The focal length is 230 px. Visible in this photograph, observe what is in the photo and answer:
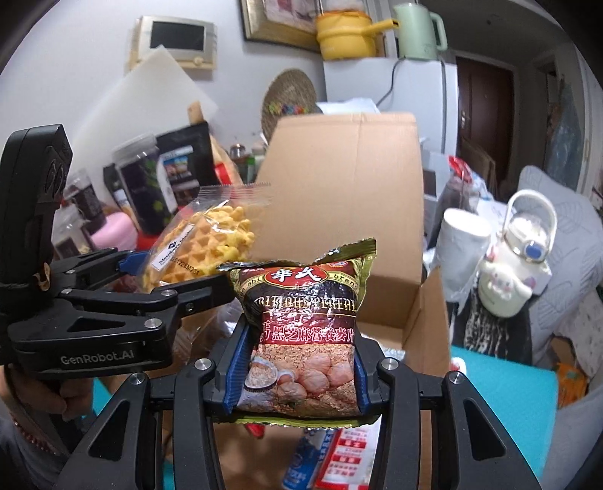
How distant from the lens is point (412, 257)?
223 mm

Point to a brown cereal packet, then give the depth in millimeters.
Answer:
(301, 331), 85 millimeters

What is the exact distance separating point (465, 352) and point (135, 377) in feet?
1.054

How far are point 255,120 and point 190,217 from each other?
61.4cm

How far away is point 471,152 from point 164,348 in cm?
114.7

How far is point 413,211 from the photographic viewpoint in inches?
9.23

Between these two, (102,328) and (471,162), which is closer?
(102,328)

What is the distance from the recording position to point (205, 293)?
10.9 cm

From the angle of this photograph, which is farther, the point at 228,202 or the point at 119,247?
the point at 119,247

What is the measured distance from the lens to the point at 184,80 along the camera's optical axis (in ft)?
1.204

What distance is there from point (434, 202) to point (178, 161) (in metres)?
0.437

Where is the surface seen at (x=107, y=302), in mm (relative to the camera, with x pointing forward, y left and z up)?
(76, 83, -20)

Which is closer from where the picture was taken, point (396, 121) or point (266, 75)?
point (396, 121)

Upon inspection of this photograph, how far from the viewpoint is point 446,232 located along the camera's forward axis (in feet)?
0.866

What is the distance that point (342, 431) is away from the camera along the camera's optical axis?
0.515 feet

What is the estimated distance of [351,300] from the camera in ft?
0.313

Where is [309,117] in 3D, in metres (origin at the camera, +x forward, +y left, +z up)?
(0.328, -0.020, 0.226)

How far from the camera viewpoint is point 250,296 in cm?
9.7

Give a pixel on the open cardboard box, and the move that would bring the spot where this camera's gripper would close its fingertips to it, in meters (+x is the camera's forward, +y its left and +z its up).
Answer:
(377,211), offset (0.119, -0.090, 0.088)
